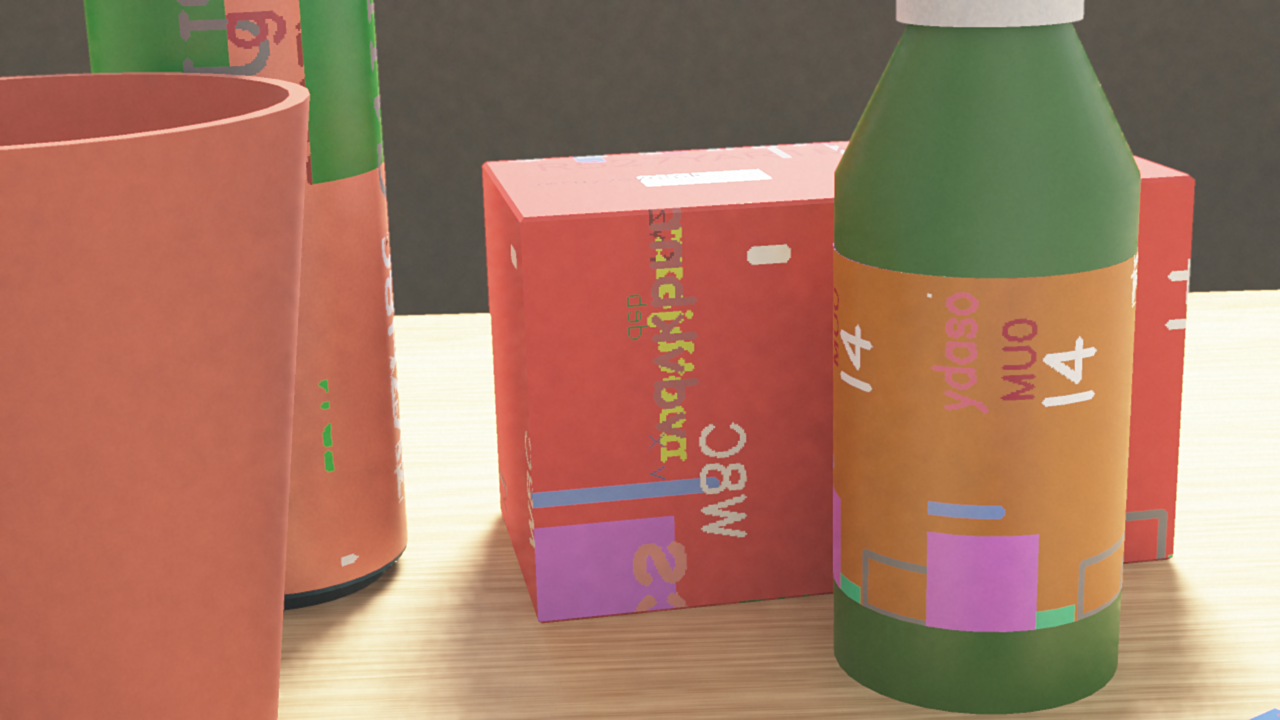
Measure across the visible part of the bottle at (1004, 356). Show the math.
Actual span ≈ 4.9 cm
Endpoints: (833, 354), (1132, 358)
Span in the image = √((1132 − 833)² + (358 − 354)²) = 299 px
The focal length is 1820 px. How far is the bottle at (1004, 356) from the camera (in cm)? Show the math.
Depth = focal length × actual span ÷ span in the image = 1820 × 4.9 ÷ 299 = 29.8 cm
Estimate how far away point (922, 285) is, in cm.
28.7
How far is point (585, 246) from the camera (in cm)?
32.6
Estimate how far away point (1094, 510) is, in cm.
29.9
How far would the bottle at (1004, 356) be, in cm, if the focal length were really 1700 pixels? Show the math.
Depth = focal length × actual span ÷ span in the image = 1700 × 4.9 ÷ 299 = 27.9 cm
